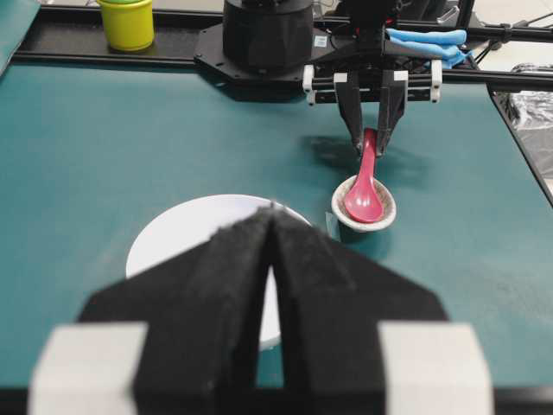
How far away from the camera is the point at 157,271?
0.079 m

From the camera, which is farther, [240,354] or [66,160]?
[66,160]

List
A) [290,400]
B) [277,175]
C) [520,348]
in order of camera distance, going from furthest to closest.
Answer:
1. [277,175]
2. [520,348]
3. [290,400]

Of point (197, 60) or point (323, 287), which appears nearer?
point (323, 287)

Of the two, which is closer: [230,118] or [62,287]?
[62,287]

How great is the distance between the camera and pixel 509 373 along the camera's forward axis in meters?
0.407

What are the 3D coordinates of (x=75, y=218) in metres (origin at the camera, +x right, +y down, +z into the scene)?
(-0.179, 0.013, 0.514)

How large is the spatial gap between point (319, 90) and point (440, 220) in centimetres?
18.0

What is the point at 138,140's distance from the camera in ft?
2.022

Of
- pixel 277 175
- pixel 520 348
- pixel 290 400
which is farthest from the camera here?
pixel 277 175

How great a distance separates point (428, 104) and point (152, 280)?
26.95 inches

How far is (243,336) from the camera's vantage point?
7.6 cm

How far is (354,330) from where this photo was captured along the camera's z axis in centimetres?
6.1

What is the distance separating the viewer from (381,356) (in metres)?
0.057

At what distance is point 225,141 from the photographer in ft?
2.057

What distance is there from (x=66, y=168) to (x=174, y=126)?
135mm

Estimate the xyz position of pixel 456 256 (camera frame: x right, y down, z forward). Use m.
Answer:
(0.173, 0.048, 0.499)

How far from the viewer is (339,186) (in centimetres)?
56.0

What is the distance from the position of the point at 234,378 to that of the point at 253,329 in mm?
26

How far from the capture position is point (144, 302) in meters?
0.068

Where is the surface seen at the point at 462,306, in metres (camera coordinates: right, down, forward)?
(0.162, 0.085, 0.453)

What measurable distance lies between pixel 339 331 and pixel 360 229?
43.7 cm

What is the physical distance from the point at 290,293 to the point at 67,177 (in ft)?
1.739
